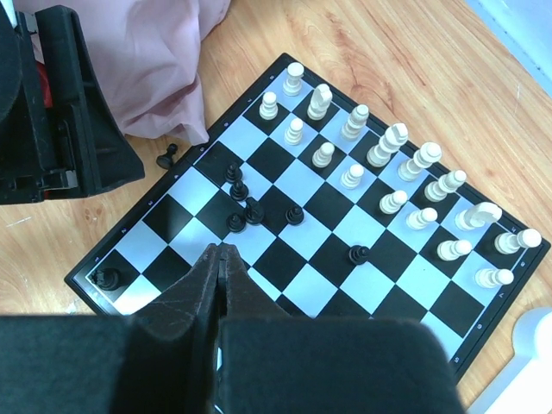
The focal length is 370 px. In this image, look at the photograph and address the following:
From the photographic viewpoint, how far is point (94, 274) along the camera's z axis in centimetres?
28.6

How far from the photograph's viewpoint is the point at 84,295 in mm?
284

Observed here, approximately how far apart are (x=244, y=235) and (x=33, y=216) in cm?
19.3

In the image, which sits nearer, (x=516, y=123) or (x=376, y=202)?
(x=376, y=202)

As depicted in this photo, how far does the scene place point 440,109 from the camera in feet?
1.210

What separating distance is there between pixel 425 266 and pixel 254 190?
0.151m

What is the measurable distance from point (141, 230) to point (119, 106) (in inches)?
4.05

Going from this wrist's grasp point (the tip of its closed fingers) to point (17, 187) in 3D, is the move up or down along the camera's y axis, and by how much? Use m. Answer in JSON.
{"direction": "up", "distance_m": 0.029}

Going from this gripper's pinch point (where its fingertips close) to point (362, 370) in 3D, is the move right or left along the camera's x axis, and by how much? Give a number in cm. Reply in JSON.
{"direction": "right", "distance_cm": 2.9}

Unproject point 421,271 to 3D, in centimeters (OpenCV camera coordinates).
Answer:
(11.5, 5.1, 31.0)

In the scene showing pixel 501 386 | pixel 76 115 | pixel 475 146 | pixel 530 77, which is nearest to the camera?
pixel 76 115

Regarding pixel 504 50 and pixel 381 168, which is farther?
pixel 504 50

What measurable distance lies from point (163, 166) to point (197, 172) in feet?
0.122

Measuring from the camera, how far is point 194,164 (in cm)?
32.0

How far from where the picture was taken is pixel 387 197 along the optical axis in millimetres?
312

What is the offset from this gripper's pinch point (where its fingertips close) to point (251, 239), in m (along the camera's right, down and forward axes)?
(0.001, 0.008, 0.158)

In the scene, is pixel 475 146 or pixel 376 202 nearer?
pixel 376 202

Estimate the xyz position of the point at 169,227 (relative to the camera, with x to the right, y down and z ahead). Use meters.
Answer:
(-0.089, 0.017, 0.303)

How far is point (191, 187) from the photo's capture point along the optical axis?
1.028 ft

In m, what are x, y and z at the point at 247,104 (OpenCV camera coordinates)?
(-0.027, -0.093, 0.338)

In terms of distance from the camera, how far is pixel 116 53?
0.247 metres

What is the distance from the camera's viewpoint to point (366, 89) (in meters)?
0.369

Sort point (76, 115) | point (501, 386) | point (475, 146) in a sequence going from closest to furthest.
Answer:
point (76, 115), point (501, 386), point (475, 146)

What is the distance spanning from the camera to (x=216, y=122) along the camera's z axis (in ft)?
1.087

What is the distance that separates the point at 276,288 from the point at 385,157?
0.459ft

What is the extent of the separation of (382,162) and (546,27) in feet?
0.701

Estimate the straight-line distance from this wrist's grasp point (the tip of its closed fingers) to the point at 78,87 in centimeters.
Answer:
12.2
